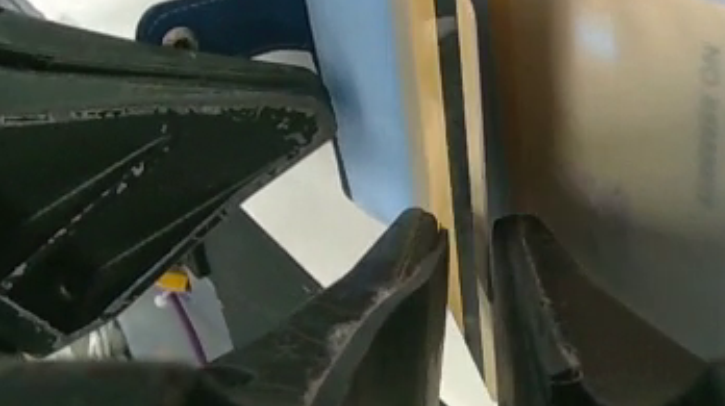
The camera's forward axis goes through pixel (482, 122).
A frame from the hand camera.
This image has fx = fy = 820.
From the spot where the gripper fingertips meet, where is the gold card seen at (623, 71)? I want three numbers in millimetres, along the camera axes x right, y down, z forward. (24, -26, -27)
